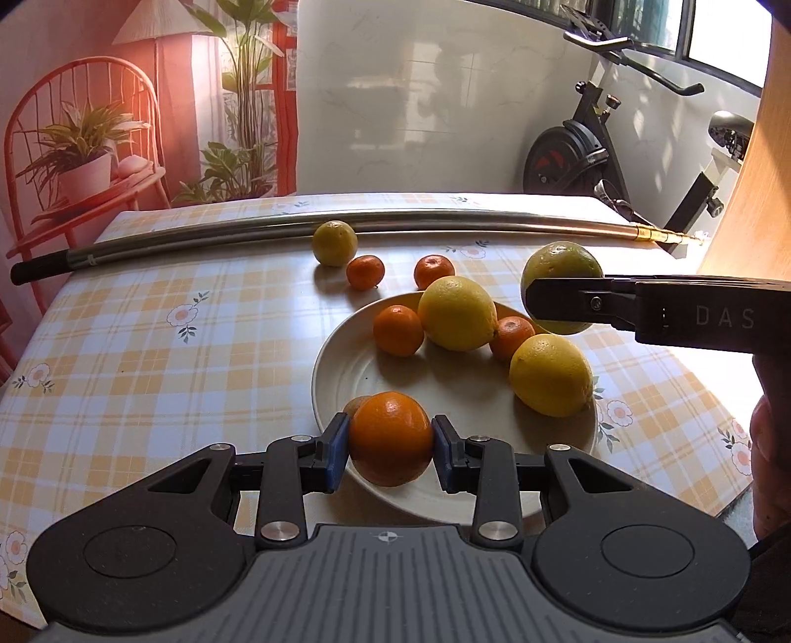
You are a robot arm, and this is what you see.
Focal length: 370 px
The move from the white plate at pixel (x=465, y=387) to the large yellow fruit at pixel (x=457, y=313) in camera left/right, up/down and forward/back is 0.7 cm left, 5.3 cm up and 0.3 cm back.
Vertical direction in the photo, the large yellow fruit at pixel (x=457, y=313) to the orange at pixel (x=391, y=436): down.
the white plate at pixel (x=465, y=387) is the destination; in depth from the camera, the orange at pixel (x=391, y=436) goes farther
